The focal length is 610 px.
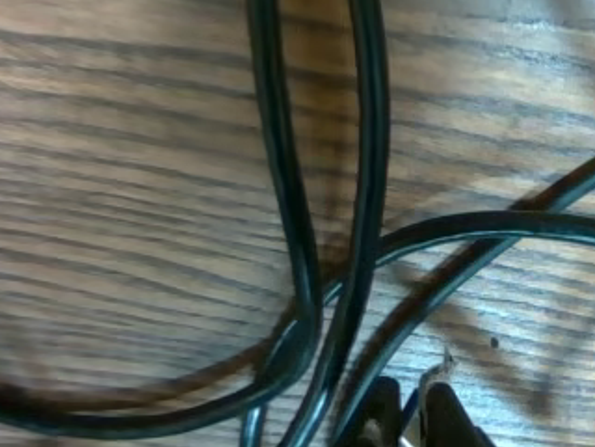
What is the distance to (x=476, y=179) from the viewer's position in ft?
0.36

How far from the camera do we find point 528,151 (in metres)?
0.11

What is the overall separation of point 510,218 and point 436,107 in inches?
0.99

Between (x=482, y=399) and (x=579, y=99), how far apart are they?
0.223ft

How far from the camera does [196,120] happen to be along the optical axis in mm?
117

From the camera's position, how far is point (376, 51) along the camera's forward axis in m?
0.10

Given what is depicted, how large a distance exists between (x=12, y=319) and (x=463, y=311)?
0.310ft

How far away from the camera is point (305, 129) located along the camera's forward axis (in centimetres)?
11.4

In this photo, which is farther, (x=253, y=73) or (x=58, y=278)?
(x=58, y=278)

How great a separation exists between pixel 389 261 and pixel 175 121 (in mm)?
48

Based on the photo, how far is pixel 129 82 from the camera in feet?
0.38

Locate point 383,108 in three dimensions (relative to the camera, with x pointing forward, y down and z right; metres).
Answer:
(0.105, -0.020, 0.015)

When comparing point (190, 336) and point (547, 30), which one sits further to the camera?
point (190, 336)

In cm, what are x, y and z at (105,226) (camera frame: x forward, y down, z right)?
(12.9, 0.0, -3.7)

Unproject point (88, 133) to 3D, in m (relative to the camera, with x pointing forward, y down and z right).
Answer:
(0.121, -0.017, -0.038)

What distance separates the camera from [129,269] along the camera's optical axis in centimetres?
13.1

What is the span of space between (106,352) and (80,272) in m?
0.02

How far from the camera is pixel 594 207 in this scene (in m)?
0.11

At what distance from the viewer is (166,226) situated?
126 millimetres

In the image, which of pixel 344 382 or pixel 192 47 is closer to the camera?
pixel 192 47
